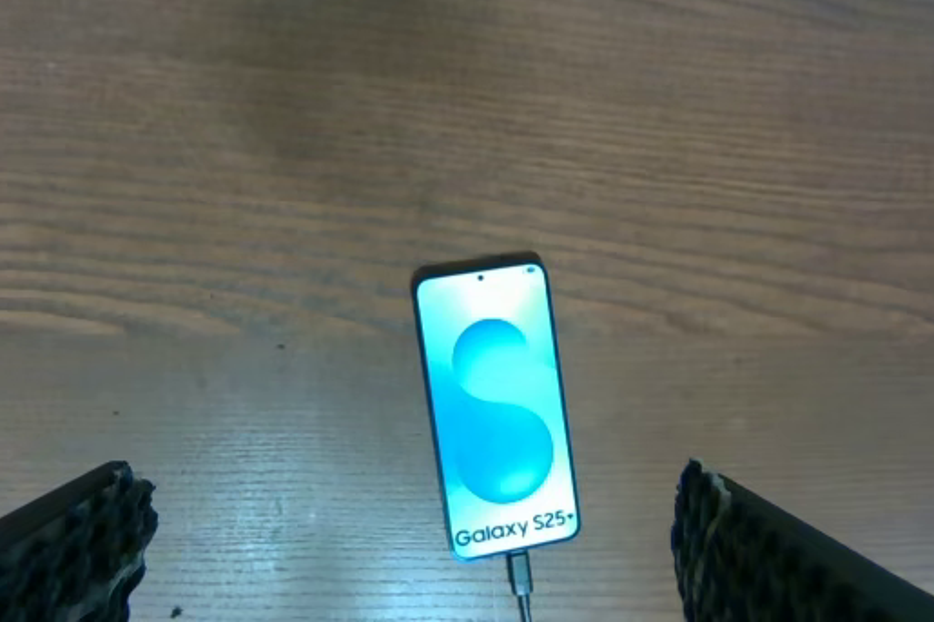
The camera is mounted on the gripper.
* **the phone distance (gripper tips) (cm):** 22.8
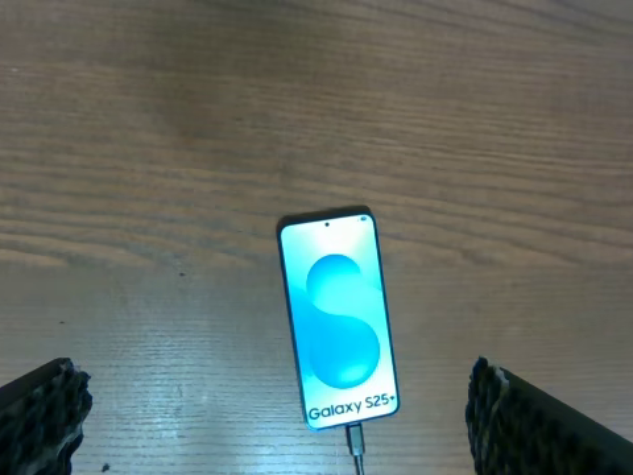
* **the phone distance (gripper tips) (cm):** 22.8
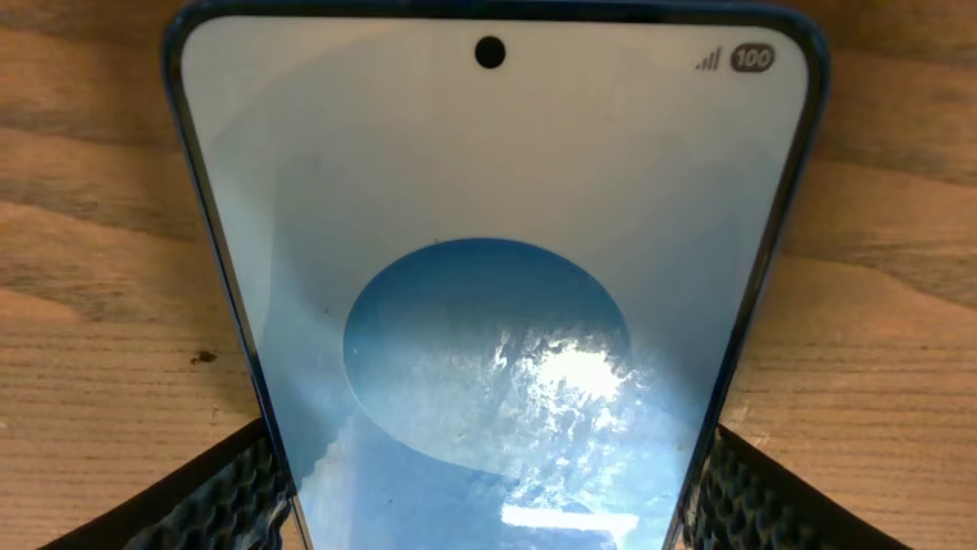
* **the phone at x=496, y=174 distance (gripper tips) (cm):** 5.7
